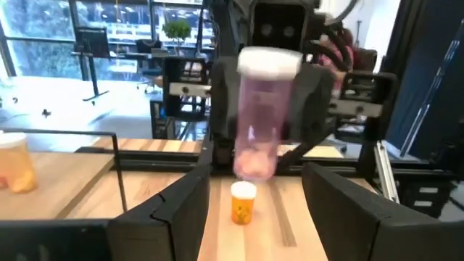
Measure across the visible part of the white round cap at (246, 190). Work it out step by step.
Physical span ≈ 4.5 cm
Edges: (231, 190), (256, 190)
Span in pixels = 256 - 231 = 25 px
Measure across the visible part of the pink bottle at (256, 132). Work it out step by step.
Physical span ≈ 6.5 cm
Edges: (248, 180), (272, 48)
Span in pixels = √((272 - 248)² + (180 - 48)²) = 134 px
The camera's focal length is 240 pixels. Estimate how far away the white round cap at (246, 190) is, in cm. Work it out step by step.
Distance = focal length × physical span / span in pixels = 240 × 4.5 / 25 = 43.2 cm
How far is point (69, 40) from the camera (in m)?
3.830
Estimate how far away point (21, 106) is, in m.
3.252
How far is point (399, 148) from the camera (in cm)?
282.8
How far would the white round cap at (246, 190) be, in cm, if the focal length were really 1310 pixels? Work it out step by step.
Distance = focal length × physical span / span in pixels = 1310 × 4.5 / 25 = 235.8 cm
